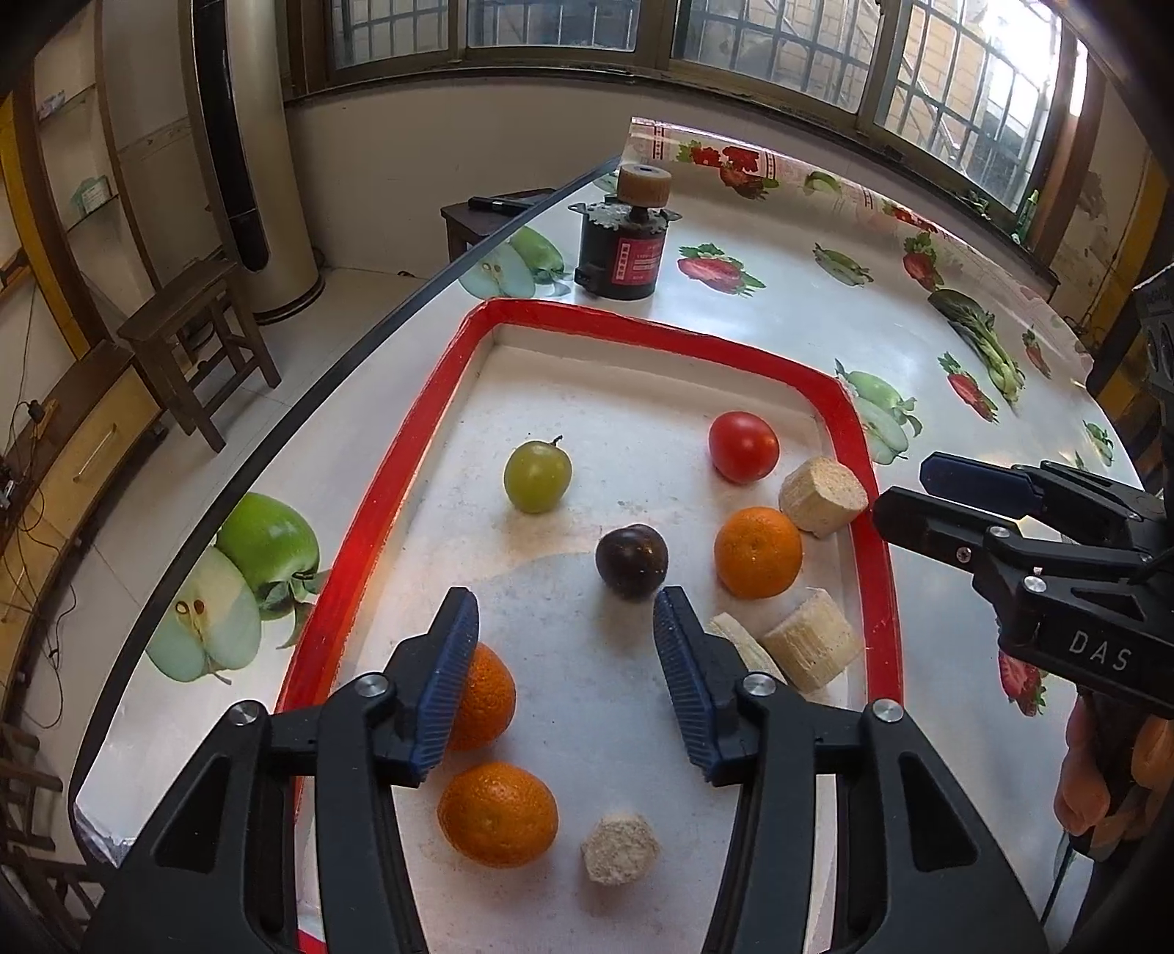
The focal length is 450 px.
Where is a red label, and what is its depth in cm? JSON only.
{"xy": [637, 256], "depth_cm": 26.5}
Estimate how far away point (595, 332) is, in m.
0.230
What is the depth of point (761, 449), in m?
0.184
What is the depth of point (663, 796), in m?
0.124
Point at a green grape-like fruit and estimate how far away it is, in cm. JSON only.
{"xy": [540, 465], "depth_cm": 17.3}
